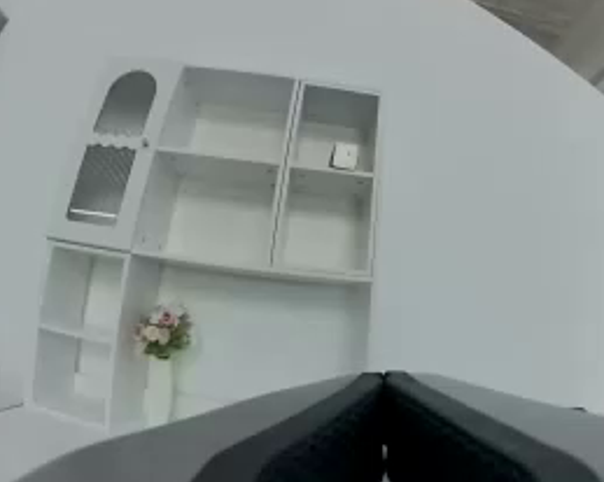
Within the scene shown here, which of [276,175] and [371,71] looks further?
[371,71]

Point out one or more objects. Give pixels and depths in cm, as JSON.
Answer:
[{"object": "tissue pack", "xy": [343, 152], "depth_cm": 104.6}]

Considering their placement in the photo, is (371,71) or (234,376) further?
(371,71)

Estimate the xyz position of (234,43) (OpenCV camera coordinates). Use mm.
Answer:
(-315, -834, 1390)

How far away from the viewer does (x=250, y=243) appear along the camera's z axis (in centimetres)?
124.8

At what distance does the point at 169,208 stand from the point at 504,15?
5763mm

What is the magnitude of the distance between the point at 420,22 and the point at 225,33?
923 mm

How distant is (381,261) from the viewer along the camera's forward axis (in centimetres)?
122.0

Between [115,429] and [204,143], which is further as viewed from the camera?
[204,143]

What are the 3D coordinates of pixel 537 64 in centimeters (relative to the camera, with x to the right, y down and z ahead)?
(119.4, -92.2, 142.2)

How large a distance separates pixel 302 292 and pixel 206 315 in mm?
331

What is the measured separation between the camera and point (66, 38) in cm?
140.3

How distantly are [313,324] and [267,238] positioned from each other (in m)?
0.34

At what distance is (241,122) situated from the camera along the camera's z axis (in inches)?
52.38

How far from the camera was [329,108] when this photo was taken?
3.986 ft

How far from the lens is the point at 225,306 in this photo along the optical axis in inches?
47.63

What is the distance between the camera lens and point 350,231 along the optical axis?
125.2 cm

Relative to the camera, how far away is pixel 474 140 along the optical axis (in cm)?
131.5
